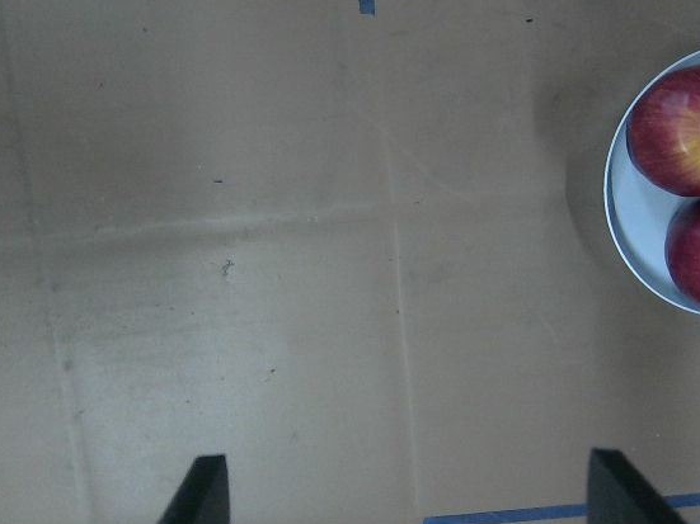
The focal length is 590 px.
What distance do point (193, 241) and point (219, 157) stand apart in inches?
2.44

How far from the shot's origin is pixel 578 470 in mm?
436

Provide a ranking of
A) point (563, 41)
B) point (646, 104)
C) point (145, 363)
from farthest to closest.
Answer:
1. point (145, 363)
2. point (563, 41)
3. point (646, 104)

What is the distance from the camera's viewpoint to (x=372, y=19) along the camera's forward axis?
397 millimetres

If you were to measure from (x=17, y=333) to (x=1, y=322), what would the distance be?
0.013m

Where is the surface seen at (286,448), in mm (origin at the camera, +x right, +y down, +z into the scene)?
(-47, 138, 438)

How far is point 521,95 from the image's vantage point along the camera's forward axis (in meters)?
0.401

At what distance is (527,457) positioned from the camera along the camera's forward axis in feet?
1.429

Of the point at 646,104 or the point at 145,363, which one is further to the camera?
the point at 145,363

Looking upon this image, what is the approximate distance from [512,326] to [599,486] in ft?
0.955

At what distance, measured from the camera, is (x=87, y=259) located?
422 millimetres

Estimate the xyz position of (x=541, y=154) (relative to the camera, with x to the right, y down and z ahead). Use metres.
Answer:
(0.133, -0.075, 0.406)

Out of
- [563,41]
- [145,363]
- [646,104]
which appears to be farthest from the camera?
[145,363]

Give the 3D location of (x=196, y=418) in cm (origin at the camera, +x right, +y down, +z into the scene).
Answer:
(-11.3, 11.5, 43.6)

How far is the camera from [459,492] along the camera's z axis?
440 mm

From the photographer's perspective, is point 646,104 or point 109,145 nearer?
point 646,104

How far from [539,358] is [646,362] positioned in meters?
0.078

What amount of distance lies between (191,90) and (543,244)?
0.267 m

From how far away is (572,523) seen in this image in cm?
44.2

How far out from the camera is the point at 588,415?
1.413 feet

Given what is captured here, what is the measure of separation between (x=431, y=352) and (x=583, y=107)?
0.661 feet

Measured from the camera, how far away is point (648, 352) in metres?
0.424
